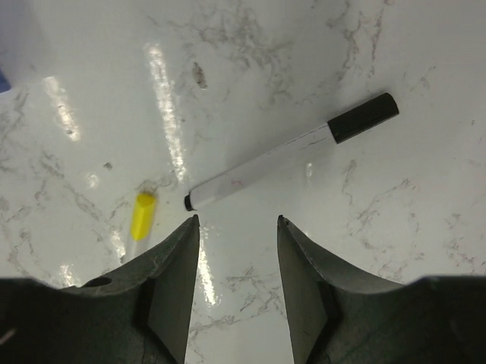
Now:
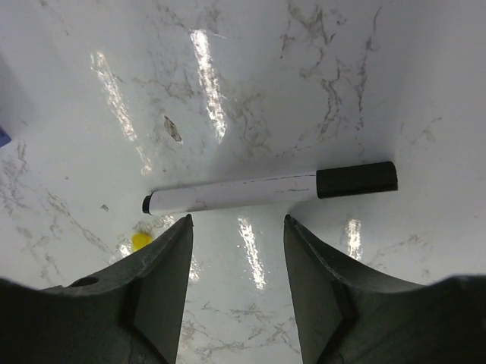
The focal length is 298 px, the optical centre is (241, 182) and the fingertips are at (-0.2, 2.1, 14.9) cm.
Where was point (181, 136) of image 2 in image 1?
[207, 83]
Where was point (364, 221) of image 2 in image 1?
[364, 167]
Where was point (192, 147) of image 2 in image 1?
[216, 94]
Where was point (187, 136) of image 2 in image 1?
[213, 83]
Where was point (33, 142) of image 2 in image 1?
[38, 91]
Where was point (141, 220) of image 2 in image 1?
[148, 178]
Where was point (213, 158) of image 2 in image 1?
[235, 106]
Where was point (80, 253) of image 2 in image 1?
[65, 225]
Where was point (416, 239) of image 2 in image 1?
[407, 183]
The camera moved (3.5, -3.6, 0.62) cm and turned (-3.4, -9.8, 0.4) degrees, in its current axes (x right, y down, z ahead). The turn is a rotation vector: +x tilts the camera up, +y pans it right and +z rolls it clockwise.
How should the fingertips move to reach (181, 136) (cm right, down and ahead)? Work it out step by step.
In image 1: (207, 83)
Lens distortion: small
With the camera's turn undone = (207, 83) rotated by (3.4, 9.8, -0.4) degrees = (257, 64)
Disparity in x = 257 − 181 = 76 px
Pixels from centre = 257 − 241 = 16 px
Depth = (focal length × move right − pixels from centre × move ahead) / disparity = (298 × 3.5 − 16 × 0.62) / 76 = (1043 − 9.92) / 76 = 1033.08 / 76 = 13.6 cm
Right of the camera = (x − centre x) × depth / focal length = (181 − 241) × 13.6 / 298 = -2.7 cm
Down from the camera = (y − centre y) × depth / focal length = (136 − 182) × 13.6 / 298 = -2.1 cm
From the fingertips = (right, down, depth) − fingertips = (-2.7, -2.1, 13.6) − (-0.2, 2.1, 14.9) = (-2.5, -4.2, -1.3) cm
Between the fingers? no
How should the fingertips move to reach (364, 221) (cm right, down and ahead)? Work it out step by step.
In image 1: (364, 167)
Lens distortion: small
With the camera's turn undone = (364, 167) rotated by (3.4, 9.8, -0.4) degrees = (430, 146)
Disparity in y = 146 − 221 = -75 px
Pixels from centre = 146 − 182 = -36 px
Depth = (focal length × move down − pixels from centre × move ahead) / disparity = (298 × (-3.6) − (-36) × 0.62) / (-75) = (-1072.8 − (-22.32)) / (-75) = -1050.48 / (-75) = 14.0 cm
Right of the camera = (x − centre x) × depth / focal length = (364 − 241) × 14.0 / 298 = 5.8 cm
Down from the camera = (y − centre y) × depth / focal length = (221 − 182) × 14.0 / 298 = 1.8 cm
From the fingertips = (right, down, depth) − fingertips = (5.8, 1.8, 14.0) − (-0.2, 2.1, 14.9) = (6.0, -0.3, -0.9) cm
Between the fingers? no
